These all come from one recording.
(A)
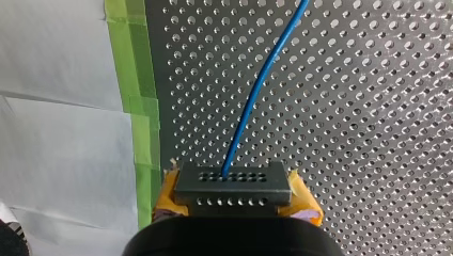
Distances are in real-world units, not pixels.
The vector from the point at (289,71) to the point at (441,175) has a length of 23.8 cm.
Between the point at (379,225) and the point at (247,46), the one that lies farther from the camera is the point at (379,225).
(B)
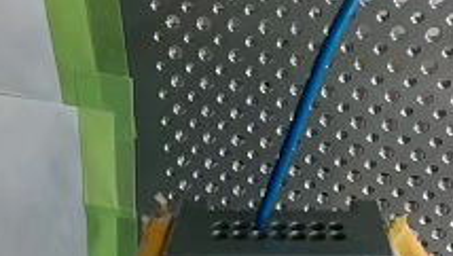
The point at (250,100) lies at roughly 41.9 cm from the camera.
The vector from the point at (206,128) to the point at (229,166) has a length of 3.2 cm.
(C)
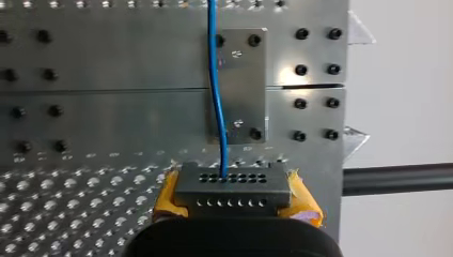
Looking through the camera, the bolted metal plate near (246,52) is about 27.4 cm away.
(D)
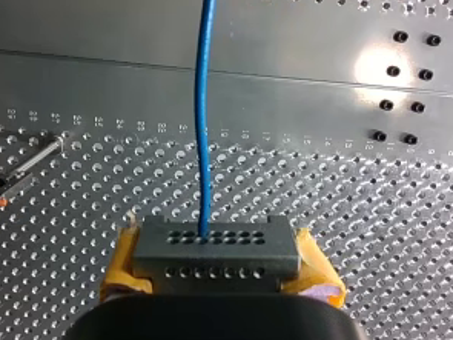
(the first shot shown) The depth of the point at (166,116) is 43.5 cm.
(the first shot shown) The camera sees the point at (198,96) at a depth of 41.4 cm.
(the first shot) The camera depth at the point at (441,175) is 41.0 cm.
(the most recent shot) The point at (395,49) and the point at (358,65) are 3.4 cm apart.
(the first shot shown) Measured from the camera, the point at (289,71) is 38.0 cm away.
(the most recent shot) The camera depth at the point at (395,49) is 42.6 cm.
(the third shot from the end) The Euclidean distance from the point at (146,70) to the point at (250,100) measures 7.1 cm.
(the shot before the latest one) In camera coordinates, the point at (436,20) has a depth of 31.7 cm.
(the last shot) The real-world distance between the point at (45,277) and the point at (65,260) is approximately 3.0 cm.
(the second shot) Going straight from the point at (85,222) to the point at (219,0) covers 21.0 cm.
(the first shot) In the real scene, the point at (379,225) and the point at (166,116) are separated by 33.8 cm, point to point.
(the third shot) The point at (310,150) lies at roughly 30.3 cm from the camera.
